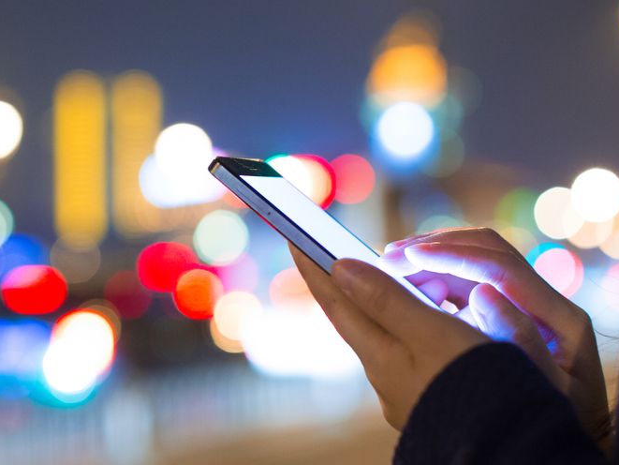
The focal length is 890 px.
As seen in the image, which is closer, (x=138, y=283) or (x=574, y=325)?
(x=574, y=325)

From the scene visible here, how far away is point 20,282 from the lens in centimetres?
2355

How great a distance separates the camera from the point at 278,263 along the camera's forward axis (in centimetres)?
3199

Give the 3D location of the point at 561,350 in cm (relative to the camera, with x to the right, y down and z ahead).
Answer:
(42, 19, 146)

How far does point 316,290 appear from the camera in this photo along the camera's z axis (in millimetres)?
1387

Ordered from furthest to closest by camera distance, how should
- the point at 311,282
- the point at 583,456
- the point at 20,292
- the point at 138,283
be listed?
the point at 138,283 > the point at 20,292 > the point at 311,282 > the point at 583,456

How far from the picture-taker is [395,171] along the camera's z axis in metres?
17.7

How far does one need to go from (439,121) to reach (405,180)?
5.42m

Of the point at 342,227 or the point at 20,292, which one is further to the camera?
the point at 20,292

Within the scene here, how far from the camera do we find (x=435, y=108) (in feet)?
72.0

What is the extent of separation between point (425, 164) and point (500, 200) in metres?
24.0

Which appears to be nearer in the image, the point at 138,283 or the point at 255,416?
the point at 255,416

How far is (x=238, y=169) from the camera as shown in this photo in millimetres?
1739

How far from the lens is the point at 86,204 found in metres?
47.7

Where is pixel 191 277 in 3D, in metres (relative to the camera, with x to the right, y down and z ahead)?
(-4.14, 1.56, 31.46)

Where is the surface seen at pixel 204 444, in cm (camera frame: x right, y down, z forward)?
(-112, 227, 953)

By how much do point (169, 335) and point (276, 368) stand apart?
3.41 metres

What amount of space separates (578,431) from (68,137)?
51274 millimetres

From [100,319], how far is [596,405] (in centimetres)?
1923

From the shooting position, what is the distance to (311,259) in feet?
4.86

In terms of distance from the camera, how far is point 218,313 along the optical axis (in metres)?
27.6

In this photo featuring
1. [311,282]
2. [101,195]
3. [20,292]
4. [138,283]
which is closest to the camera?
[311,282]

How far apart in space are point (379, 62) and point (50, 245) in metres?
23.7
